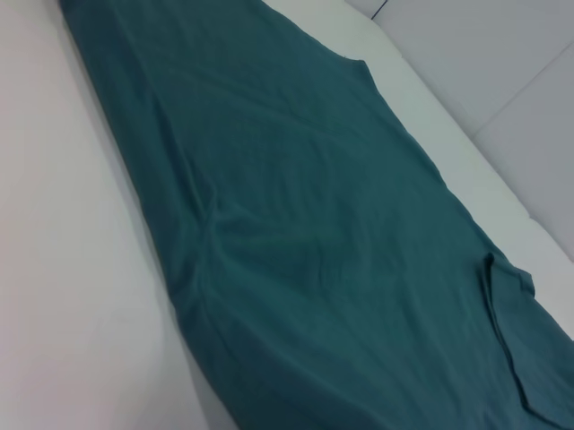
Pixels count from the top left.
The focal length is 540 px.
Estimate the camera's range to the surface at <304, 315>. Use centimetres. 32.7
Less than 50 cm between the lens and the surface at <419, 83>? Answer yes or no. No
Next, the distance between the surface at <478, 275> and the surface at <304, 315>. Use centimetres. 29.3
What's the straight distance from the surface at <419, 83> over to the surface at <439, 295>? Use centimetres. 72.2
